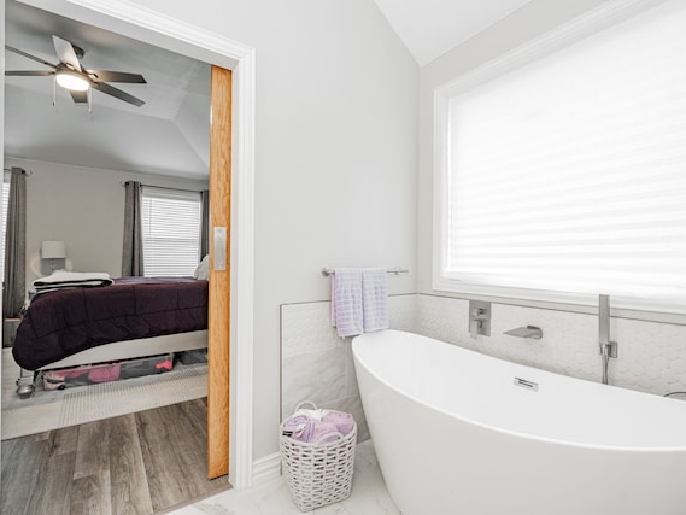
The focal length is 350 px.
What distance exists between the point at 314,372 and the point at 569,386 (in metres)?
1.19

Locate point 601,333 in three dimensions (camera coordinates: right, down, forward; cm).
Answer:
(109, 32, 143)

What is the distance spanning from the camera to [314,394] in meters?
1.88

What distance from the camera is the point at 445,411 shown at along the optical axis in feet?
3.66

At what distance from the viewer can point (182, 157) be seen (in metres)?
5.52

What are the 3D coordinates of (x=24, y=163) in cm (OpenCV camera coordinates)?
(-441, -131, 496)

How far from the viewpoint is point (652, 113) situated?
4.57 feet

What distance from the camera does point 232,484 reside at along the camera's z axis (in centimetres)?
168

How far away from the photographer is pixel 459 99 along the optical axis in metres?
2.20

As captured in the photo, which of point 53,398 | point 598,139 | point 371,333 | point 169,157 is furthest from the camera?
point 169,157

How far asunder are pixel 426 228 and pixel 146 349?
256 centimetres

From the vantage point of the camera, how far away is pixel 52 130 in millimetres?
4610

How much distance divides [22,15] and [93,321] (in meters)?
2.30

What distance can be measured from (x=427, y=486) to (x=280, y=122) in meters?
1.72

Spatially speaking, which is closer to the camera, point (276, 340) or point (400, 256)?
point (276, 340)

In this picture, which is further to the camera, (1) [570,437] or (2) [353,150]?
(2) [353,150]

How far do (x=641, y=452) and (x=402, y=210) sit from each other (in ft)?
5.62

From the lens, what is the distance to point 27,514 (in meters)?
1.48

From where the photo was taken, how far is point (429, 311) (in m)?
2.30

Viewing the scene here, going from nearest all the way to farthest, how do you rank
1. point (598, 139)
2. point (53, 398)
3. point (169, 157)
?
point (598, 139) < point (53, 398) < point (169, 157)

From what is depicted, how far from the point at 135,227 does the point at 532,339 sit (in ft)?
19.2

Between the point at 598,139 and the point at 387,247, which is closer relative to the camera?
the point at 598,139

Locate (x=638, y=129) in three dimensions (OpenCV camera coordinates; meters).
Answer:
(1.26, -0.54, 1.44)
